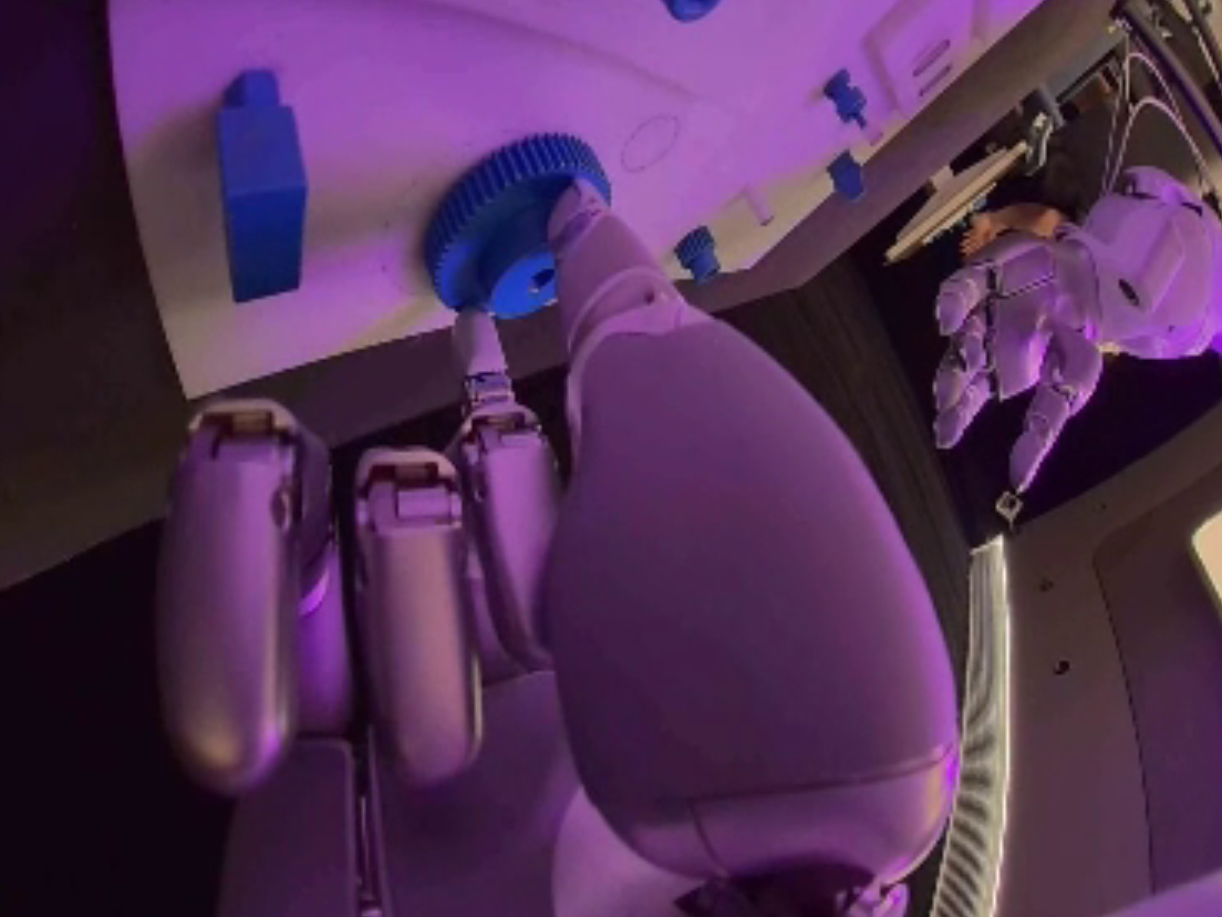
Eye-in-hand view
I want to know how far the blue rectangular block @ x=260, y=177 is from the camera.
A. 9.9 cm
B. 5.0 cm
B. 5.0 cm
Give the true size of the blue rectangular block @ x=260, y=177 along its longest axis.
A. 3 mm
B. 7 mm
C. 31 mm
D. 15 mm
C. 31 mm
